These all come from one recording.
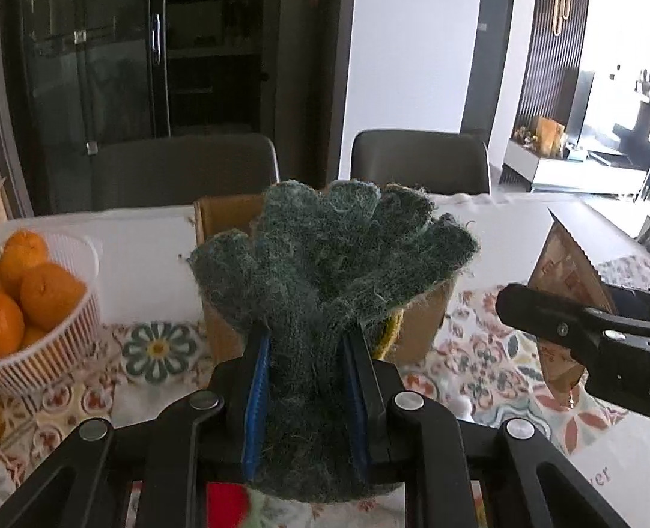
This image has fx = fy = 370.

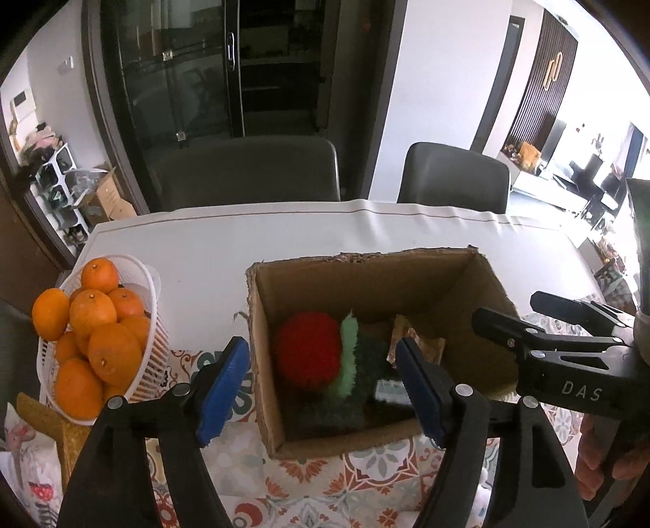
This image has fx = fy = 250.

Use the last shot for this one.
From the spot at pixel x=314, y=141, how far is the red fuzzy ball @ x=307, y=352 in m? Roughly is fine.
About 0.4 meters.

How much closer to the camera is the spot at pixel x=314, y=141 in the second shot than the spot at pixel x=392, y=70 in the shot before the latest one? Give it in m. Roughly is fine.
1.0 meters.

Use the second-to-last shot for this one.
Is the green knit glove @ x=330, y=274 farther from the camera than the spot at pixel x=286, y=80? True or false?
False.

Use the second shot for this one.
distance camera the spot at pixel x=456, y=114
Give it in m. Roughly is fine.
About 1.0 meters.

